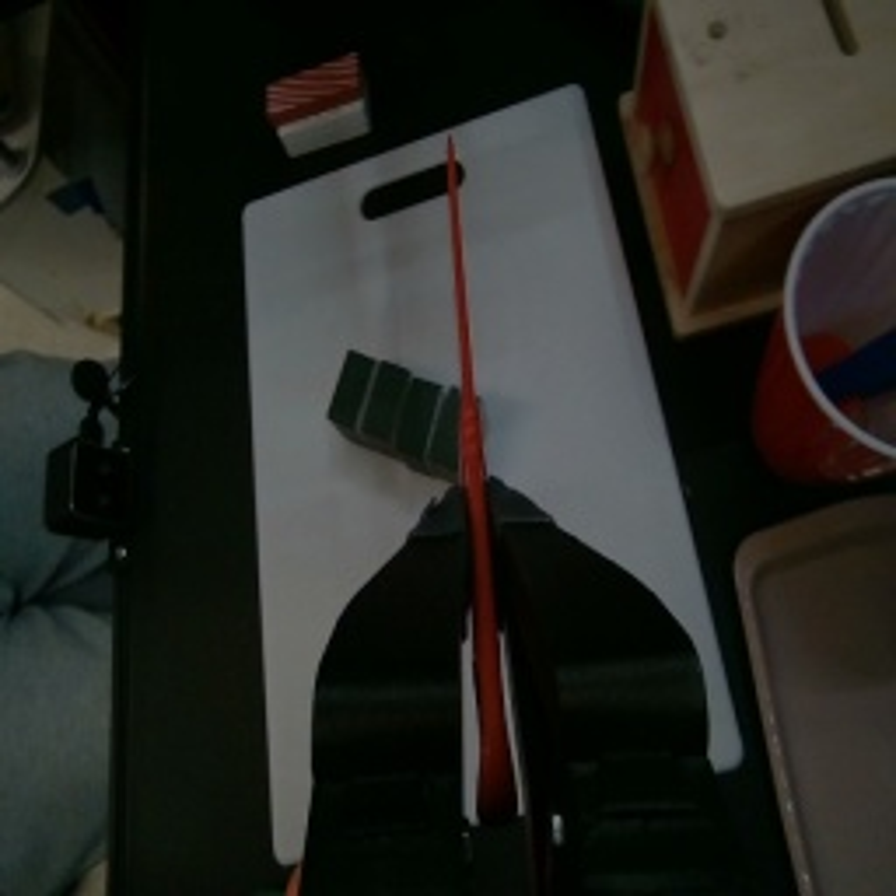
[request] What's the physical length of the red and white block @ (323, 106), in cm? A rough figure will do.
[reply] 8 cm
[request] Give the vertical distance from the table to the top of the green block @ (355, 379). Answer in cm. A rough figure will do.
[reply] 4 cm
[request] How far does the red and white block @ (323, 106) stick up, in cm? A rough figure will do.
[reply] 4 cm
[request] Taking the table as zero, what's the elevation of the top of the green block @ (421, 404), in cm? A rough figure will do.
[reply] 4 cm
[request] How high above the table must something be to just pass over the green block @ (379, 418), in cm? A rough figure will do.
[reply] 4 cm
